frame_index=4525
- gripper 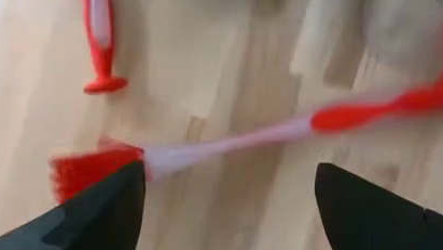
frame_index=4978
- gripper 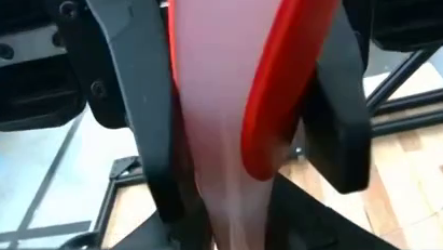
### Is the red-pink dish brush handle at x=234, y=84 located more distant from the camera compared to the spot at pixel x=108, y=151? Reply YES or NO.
NO

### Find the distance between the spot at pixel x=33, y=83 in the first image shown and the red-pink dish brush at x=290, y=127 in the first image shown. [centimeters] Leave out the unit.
19.1

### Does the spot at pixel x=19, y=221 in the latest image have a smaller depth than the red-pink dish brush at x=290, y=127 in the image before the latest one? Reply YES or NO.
NO

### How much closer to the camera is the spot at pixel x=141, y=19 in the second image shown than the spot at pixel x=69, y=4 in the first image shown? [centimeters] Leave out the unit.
17.7

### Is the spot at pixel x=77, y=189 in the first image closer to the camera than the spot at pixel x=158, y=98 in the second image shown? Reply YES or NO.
NO

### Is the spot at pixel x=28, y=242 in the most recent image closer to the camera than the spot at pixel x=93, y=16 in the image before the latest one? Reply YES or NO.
NO

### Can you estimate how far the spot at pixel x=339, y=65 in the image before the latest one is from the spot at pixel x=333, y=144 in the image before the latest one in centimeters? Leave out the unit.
5.4

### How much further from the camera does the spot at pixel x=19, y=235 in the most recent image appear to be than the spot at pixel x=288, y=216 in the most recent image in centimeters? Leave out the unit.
199.0

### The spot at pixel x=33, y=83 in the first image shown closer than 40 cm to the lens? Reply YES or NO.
YES

